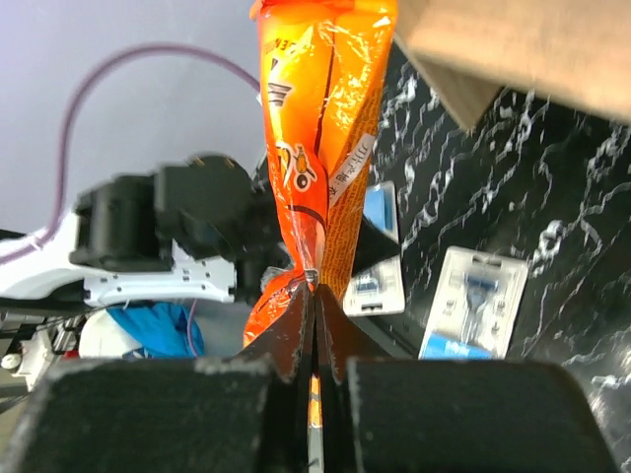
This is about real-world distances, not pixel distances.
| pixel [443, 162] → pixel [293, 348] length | 529 mm |
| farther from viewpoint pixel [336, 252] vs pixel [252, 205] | pixel [252, 205] |
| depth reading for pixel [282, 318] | 103 mm |
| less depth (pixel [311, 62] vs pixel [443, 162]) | pixel [311, 62] |
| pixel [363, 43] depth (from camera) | 124 mm |
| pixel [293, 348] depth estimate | 84 mm |
